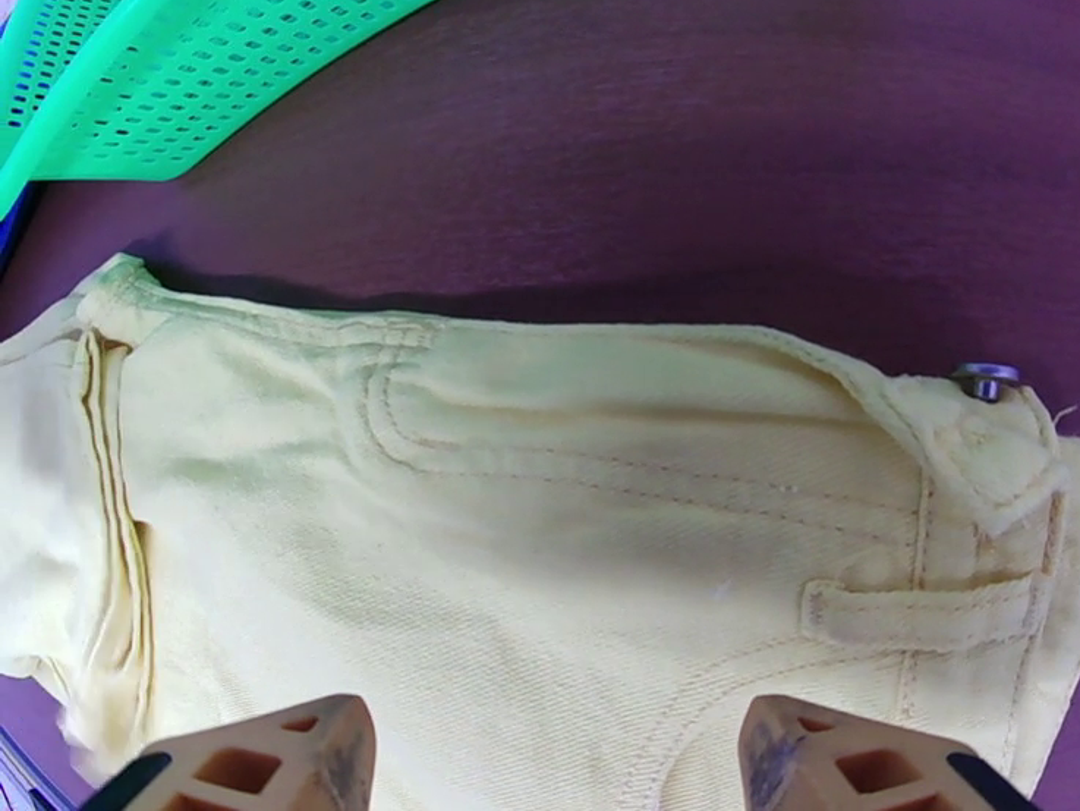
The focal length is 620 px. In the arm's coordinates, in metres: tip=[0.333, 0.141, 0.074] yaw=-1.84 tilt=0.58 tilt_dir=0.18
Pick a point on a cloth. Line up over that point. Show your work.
Cloth: at (567, 540)
Spot straight below the gripper: (642, 627)
Offset right in the picture ≈ -0.018 m
Offset up in the picture ≈ 0.020 m
Picture right, in the arm's axes = (cos(yaw), sin(yaw)) = (cos(-1.84), sin(-1.84)) = (-0.266, -0.964)
Picture up, in the arm's axes = (-sin(yaw), cos(yaw)) = (0.964, -0.266)
Move = offset right * picture right + offset up * picture up = -0.018 * (-0.266, -0.964) + 0.020 * (0.964, -0.266) = (0.024, 0.012) m
Goal = tip + move = (0.333, 0.141) + (0.024, 0.012) = (0.357, 0.153) m
Length of the move = sqrt(0.024^2 + 0.012^2) = 0.027 m
Lined up before the move (within 0.02 m)? 0.027 >= 0.02, so no
